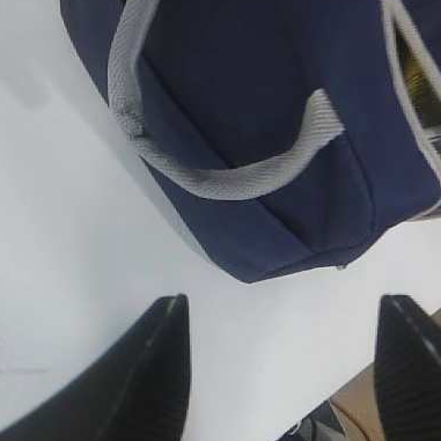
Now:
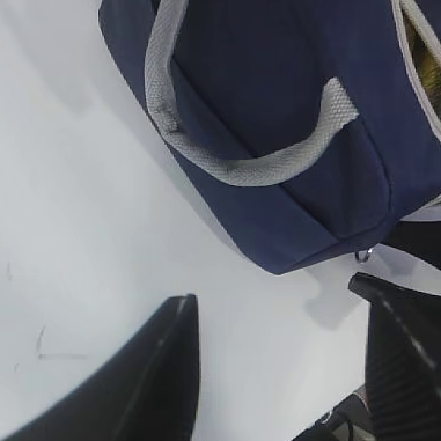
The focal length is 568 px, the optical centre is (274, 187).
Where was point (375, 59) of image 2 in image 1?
[363, 70]
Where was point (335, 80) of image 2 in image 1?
[320, 92]
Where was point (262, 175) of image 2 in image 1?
[236, 189]
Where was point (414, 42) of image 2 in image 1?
[399, 46]
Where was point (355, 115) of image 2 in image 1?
[341, 130]
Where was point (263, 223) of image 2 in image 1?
[235, 233]
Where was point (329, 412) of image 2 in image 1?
[298, 423]
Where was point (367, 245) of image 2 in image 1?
[345, 261]
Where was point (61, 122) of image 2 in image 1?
[17, 117]
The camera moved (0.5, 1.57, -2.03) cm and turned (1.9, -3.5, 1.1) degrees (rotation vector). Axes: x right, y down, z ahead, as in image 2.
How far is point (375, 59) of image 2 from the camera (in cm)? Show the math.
Same point in image 1: (363, 70)
Lens distortion: small
With the camera's turn undone = (363, 70) rotated by (-1.9, 3.5, -1.1) degrees = (396, 86)
Disparity in y = 86 - 59 = 27 px
Pixels from centre = 86 - 187 = -101 px
Depth = (focal length * move down - pixels from centre * move ahead) / disparity = (568 * 1.57 - (-101) * (-2.03)) / 27 = (891.76 - 205.03) / 27 = 686.73 / 27 = 25.4 cm
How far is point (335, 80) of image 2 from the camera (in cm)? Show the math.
Same point in image 1: (320, 92)
Lens distortion: small
With the camera's turn undone = (320, 92) rotated by (-1.9, 3.5, -1.1) degrees = (353, 109)
Disparity in y = 109 - 80 = 29 px
Pixels from centre = 109 - 187 = -78 px
Depth = (focal length * move down - pixels from centre * move ahead) / disparity = (568 * 1.57 - (-78) * (-2.03)) / 29 = (891.76 - 158.34) / 29 = 733.42 / 29 = 25.3 cm
